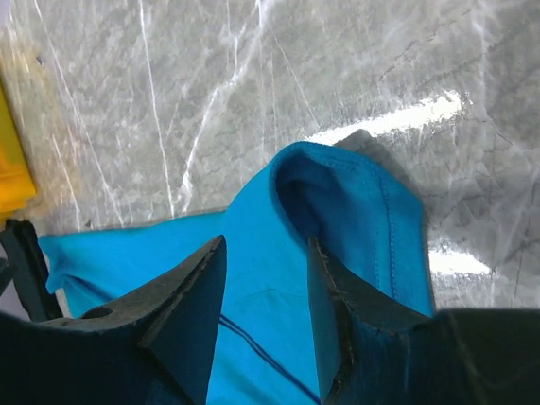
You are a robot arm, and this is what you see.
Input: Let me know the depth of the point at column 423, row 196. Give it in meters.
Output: Close to 0.152 meters.
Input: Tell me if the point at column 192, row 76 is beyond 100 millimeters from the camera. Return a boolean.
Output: true
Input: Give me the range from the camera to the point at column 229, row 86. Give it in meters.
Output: 0.218 meters, roughly.
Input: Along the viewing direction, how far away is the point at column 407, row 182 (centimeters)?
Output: That's 15.6 centimeters.
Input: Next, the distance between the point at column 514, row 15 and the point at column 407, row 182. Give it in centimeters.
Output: 6.8 centimeters or so.
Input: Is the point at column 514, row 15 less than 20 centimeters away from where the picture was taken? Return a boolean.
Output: true
